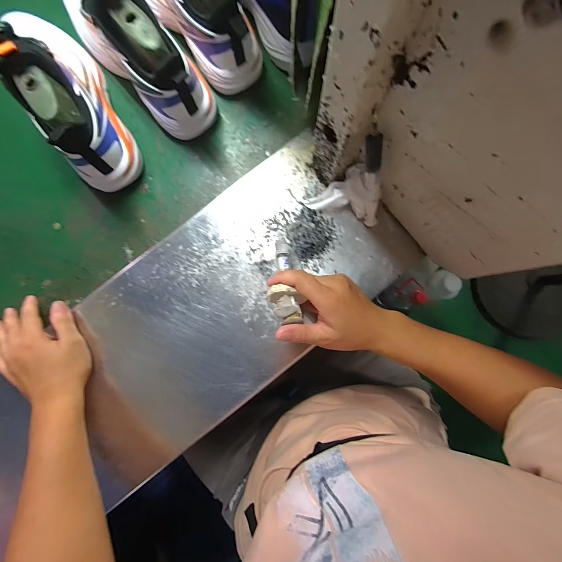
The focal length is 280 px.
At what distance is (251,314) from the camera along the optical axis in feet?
1.207

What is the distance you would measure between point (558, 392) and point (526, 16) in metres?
0.289

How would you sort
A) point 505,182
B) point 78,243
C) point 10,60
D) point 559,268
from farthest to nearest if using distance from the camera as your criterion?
point 559,268
point 78,243
point 10,60
point 505,182

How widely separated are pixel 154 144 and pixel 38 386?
35.1 cm

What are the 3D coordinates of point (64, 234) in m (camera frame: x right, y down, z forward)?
(-0.322, -0.070, 0.417)

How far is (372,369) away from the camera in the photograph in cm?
49.3

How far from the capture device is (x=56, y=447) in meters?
0.300

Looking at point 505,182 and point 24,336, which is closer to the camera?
point 505,182

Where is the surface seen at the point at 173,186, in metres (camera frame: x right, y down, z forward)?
(-0.159, -0.139, 0.414)

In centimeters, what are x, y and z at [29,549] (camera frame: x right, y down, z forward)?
(-22.1, 23.6, 24.8)

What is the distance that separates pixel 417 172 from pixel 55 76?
1.354ft

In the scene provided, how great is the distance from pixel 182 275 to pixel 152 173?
169 millimetres

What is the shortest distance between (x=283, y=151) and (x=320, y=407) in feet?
1.277

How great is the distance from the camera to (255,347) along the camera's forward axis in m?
0.365

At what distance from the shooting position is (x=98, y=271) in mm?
404

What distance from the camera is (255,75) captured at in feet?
1.317

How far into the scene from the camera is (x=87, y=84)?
369 millimetres

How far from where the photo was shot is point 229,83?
0.394 m

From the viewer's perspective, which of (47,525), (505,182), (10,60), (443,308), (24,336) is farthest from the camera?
(443,308)

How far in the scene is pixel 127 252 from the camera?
0.407 meters

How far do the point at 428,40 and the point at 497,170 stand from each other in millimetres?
102

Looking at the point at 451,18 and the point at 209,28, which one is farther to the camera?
the point at 209,28

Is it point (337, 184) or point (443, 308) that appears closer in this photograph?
point (337, 184)
